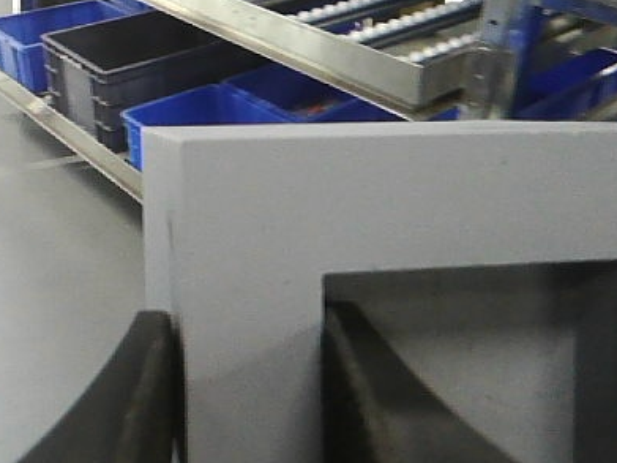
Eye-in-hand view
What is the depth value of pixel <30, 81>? 2.43 m.
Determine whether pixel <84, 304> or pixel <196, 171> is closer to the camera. Pixel <196, 171>.
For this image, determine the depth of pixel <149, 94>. 2.12 m.
